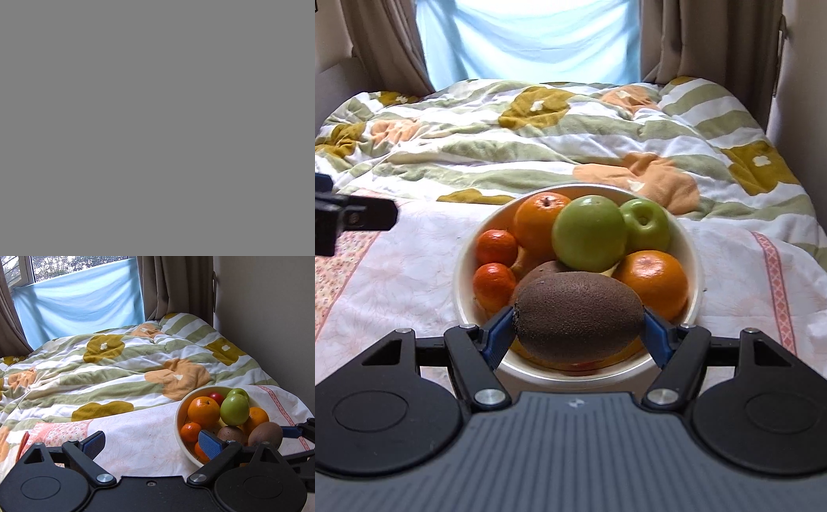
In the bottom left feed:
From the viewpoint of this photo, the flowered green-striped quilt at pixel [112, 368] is 74.0 cm away.
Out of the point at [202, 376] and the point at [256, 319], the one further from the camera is the point at [256, 319].
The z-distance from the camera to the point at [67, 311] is 112.8 cm.
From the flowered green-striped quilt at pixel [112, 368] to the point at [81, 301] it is 86.9 cm.
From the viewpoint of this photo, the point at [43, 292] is 93.1 cm away.
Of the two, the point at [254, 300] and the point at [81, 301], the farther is the point at [81, 301].
